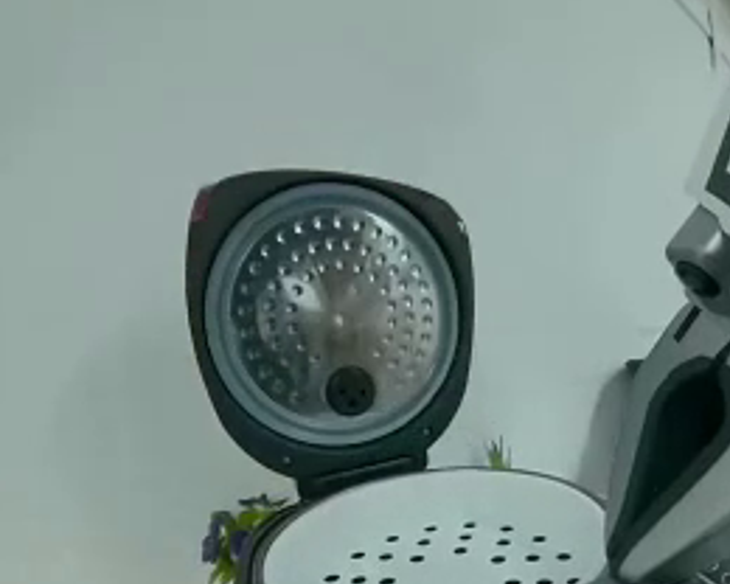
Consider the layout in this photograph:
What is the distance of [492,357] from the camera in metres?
0.663

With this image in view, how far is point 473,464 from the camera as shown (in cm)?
62.4

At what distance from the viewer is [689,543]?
8.7cm

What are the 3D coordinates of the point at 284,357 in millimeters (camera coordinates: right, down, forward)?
(-67, 53, 376)

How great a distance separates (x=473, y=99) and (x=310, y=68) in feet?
0.869

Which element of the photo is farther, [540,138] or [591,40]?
[591,40]

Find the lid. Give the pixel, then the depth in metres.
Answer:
(329,327), 0.390 metres

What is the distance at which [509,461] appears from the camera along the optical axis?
651 millimetres

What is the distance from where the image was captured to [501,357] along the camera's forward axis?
67.1 cm

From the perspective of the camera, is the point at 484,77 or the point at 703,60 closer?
the point at 484,77

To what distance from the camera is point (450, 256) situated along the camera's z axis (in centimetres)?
41.5

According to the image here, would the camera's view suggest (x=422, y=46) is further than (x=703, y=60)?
No

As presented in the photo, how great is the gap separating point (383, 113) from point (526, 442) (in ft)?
1.877

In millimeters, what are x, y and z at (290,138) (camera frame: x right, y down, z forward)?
(-98, -189, 572)

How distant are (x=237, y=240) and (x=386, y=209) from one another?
0.124 metres

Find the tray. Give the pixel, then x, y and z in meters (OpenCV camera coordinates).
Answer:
(425, 548), at (0.035, 0.203, 0.305)

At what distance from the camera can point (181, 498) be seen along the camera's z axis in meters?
0.468

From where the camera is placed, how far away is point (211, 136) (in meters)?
0.534

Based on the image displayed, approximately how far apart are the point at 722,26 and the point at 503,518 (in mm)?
2064
